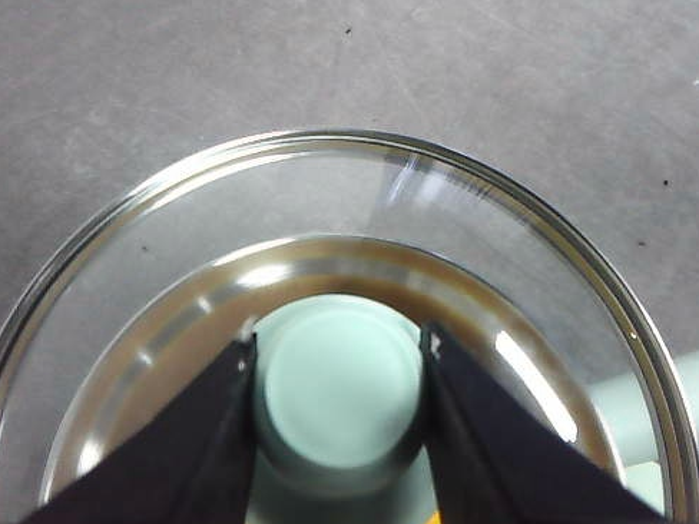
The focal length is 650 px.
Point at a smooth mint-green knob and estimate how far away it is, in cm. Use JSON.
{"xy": [337, 393], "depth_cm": 10.4}
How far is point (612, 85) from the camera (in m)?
0.463
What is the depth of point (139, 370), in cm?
14.8
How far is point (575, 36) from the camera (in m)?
0.492
